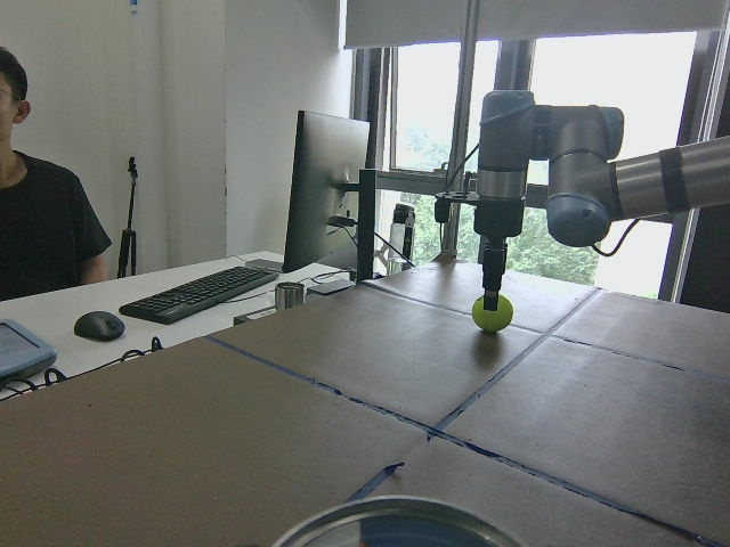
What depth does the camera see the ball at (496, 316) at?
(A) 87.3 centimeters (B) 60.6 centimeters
A
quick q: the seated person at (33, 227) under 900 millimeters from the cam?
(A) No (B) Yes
A
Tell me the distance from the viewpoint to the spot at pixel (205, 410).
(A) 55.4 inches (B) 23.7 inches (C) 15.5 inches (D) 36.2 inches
B
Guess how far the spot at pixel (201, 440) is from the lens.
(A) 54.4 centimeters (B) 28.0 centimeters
A
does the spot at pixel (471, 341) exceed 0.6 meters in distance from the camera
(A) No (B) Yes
B
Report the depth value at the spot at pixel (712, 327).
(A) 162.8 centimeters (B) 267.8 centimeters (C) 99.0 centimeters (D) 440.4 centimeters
C
